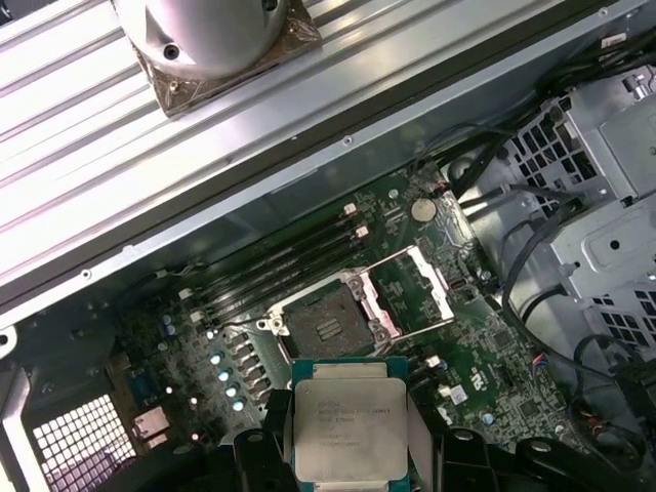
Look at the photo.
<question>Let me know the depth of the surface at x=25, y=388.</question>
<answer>20.2 centimetres.</answer>
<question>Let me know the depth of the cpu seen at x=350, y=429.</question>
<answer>15.2 centimetres.</answer>
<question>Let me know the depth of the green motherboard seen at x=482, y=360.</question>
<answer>32.8 centimetres.</answer>
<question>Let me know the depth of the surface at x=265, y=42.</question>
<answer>35.3 centimetres.</answer>
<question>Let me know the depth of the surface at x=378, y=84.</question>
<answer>37.1 centimetres.</answer>
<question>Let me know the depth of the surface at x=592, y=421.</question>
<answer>31.7 centimetres.</answer>
